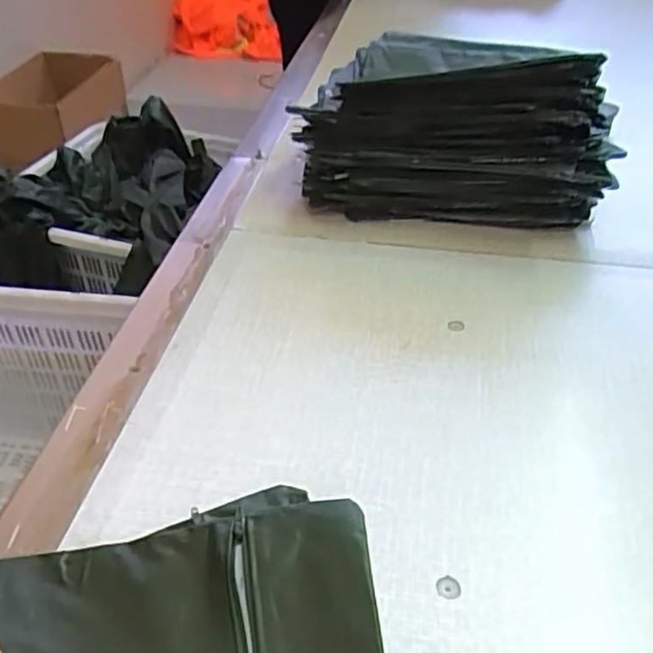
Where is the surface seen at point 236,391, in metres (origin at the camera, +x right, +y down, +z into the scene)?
(-0.068, 0.049, 0.499)

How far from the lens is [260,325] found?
0.56 meters

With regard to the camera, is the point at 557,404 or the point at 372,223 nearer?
the point at 557,404

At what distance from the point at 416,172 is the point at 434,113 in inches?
2.57

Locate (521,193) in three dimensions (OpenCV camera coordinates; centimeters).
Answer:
(19.1, -13.0, 64.7)

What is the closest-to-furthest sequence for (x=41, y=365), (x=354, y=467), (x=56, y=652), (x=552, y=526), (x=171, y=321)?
(x=56, y=652)
(x=552, y=526)
(x=354, y=467)
(x=171, y=321)
(x=41, y=365)

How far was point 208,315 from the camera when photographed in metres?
0.58

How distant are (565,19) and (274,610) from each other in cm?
133.2

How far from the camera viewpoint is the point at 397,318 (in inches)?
22.60

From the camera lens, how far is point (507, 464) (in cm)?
44.8

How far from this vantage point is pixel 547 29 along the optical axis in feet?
4.33

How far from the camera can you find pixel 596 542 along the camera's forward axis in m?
0.40

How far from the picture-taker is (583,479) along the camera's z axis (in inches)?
17.24

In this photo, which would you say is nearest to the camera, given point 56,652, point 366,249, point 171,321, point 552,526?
point 56,652

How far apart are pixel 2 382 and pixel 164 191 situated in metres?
0.53

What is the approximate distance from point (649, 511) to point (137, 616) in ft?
1.04

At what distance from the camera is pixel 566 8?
134.7cm

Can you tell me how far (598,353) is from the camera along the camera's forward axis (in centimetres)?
53.9

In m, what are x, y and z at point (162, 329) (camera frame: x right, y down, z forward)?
(-0.141, 0.003, 0.567)

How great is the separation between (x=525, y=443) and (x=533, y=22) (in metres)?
1.18

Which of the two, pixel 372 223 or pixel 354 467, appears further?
pixel 372 223

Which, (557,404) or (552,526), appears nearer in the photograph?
(552,526)

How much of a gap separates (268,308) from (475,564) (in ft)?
0.93
